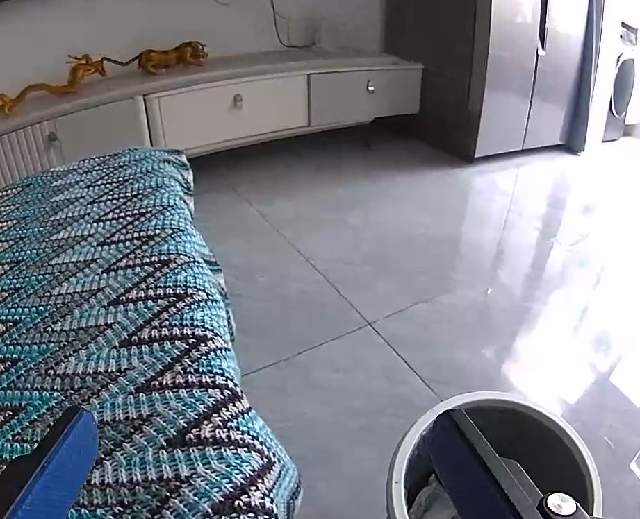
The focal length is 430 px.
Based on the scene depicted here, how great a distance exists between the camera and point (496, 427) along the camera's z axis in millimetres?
459

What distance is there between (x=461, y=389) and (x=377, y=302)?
291 mm

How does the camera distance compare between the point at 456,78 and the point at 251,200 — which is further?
the point at 456,78

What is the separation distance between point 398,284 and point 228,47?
115.7 centimetres

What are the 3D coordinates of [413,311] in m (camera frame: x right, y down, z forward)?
(0.215, 0.115, 0.959)

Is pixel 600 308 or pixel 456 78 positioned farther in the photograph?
pixel 456 78

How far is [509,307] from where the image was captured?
0.991 m

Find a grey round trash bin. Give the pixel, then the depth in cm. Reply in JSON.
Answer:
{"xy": [561, 447], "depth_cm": 40.5}

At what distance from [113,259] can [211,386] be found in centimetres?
15.0

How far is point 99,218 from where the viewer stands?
34.7 centimetres

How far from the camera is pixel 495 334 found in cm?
91.3

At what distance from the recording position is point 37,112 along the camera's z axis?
3.445ft

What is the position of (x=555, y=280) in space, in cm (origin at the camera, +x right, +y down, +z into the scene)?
(67.7, 4.7, 109.5)

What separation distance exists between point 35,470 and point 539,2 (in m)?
2.066

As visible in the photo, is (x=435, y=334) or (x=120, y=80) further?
(x=120, y=80)

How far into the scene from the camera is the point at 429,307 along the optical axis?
0.972 m

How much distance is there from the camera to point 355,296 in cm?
99.4

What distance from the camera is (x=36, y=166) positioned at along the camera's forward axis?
110.4cm
